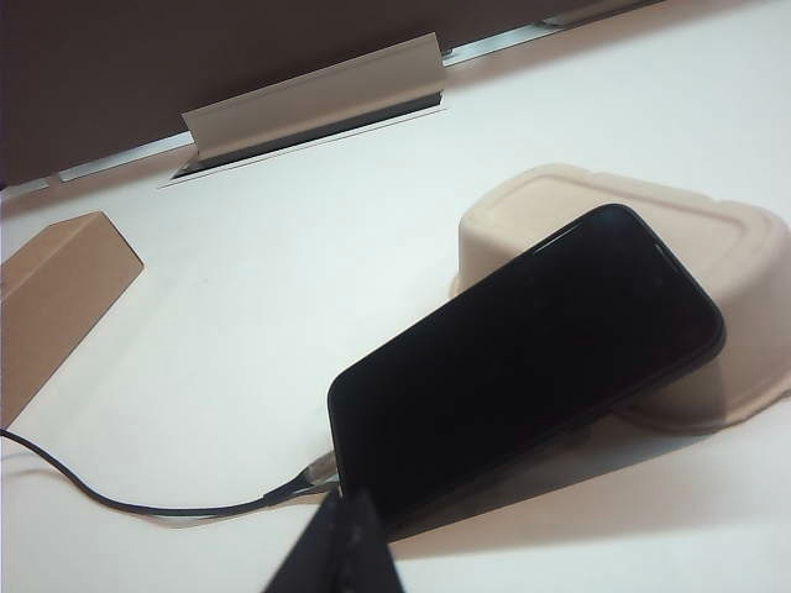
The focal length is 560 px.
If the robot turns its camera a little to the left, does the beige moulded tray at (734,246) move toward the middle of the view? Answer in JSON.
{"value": "no"}
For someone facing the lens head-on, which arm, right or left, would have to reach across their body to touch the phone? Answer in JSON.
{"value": "right"}
